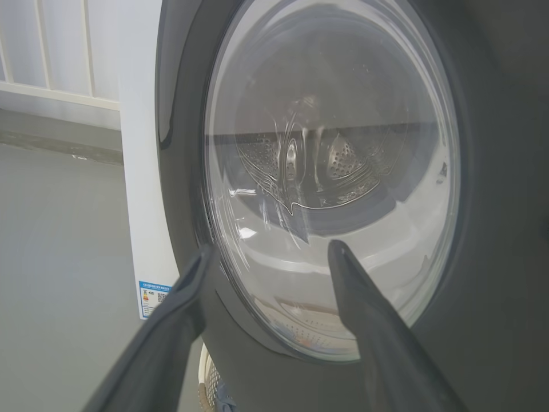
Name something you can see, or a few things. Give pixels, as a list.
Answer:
- door (516, 229)

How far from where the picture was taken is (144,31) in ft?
1.087

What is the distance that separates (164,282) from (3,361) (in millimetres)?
305

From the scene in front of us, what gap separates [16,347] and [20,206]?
489 mm

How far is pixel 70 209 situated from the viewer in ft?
2.801

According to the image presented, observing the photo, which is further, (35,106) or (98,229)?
(35,106)

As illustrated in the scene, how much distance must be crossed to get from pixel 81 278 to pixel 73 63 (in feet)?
2.615

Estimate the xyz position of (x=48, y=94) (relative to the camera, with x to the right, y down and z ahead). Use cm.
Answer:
(-84.2, -41.5, 102.6)

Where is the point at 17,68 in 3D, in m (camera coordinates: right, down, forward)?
(-0.937, -0.501, 0.983)

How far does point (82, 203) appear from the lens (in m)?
0.881

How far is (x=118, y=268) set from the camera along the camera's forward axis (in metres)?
0.705

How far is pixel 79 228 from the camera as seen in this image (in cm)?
79.8

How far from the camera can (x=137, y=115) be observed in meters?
0.381

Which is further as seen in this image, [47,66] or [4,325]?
[47,66]

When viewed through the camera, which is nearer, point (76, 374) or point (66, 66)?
point (76, 374)

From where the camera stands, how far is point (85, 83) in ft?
3.330

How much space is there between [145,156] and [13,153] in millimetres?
996

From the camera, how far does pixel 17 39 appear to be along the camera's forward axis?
93.2 cm
